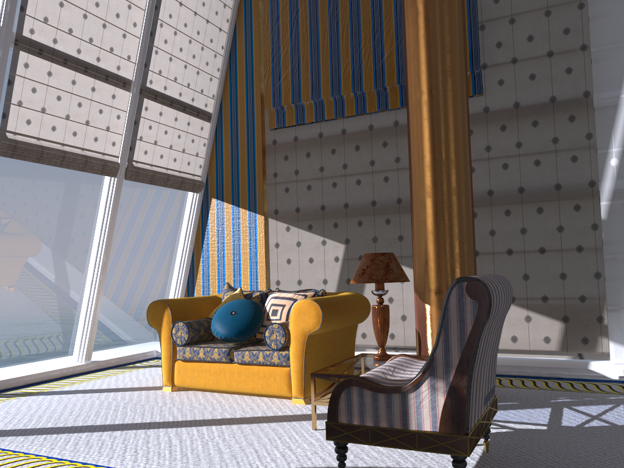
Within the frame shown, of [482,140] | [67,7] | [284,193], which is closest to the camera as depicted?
[67,7]

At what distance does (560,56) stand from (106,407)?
5.36 meters

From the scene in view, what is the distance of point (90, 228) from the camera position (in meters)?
28.2

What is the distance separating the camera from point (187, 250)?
24.0 ft

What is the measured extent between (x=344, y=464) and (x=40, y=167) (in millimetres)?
28302

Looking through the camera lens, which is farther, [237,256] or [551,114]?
[237,256]

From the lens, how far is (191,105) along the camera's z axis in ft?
22.5

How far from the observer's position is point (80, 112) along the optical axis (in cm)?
545

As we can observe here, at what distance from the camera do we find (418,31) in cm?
430

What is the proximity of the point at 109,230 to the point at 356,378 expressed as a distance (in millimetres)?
4422

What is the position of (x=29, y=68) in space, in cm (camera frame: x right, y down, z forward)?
(-267, -155, 490)

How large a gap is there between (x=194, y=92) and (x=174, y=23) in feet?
2.79

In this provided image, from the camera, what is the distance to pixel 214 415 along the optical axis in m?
3.93

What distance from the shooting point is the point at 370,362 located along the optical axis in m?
9.99

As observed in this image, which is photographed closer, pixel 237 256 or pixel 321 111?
pixel 321 111

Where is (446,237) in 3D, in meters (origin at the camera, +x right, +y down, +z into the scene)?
(0.94, -0.02, 4.13)

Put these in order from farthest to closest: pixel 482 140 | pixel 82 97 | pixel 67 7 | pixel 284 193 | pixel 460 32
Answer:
pixel 284 193 → pixel 482 140 → pixel 82 97 → pixel 67 7 → pixel 460 32

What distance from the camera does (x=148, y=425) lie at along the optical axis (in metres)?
3.73

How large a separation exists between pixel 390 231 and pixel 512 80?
6.80 ft

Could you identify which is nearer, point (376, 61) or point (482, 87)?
point (482, 87)

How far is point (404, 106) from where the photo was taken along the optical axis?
20.2 ft

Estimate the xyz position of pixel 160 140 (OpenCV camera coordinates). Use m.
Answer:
(-1.96, -1.19, 6.50)

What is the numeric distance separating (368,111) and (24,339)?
25.5 m
